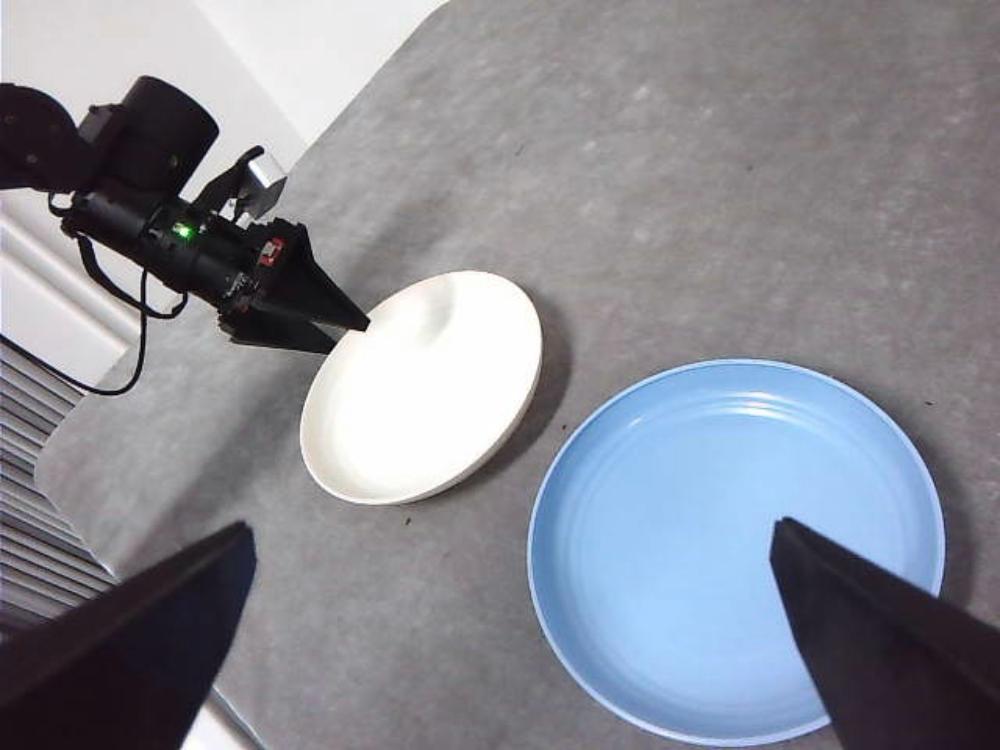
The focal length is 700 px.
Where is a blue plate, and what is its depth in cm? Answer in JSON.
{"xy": [735, 547], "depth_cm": 35.9}
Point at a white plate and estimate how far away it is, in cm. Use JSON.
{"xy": [424, 386], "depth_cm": 52.7}
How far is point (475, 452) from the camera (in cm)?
46.1
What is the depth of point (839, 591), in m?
0.10
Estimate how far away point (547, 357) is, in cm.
49.5
